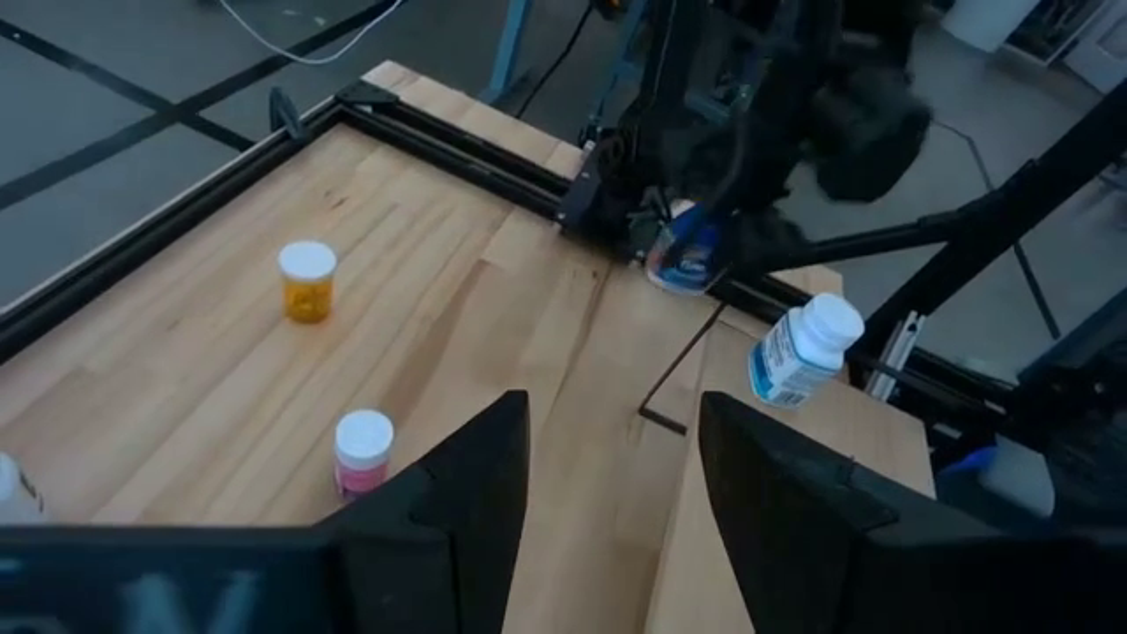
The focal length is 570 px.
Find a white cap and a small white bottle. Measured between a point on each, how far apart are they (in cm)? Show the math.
White cap: pixel (365, 432), depth ≈ 39.6 cm
Small white bottle: pixel (796, 360), depth ≈ 39.6 cm
Difference in the image plane ≈ 30.4 cm
Depth difference = 39.6 − 39.6 = 0.0 cm
Straight-line distance = √(difference in the image plane² + depth difference²) = √(30.4² + 0.0²) = 30.4 cm
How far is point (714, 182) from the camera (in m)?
0.47
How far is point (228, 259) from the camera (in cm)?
54.2
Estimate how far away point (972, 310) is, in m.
2.67
